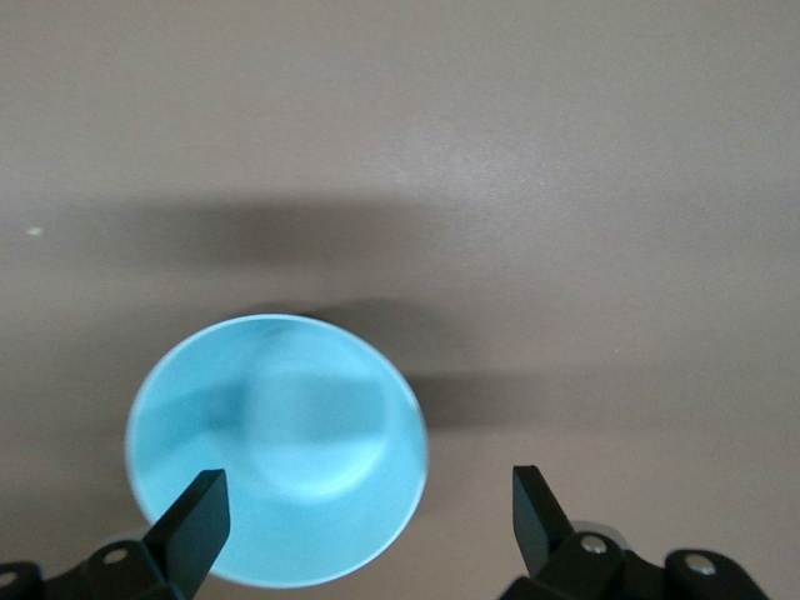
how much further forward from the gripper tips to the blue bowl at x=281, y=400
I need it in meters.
0.073
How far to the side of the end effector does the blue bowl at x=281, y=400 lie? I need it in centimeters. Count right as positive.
-4.8
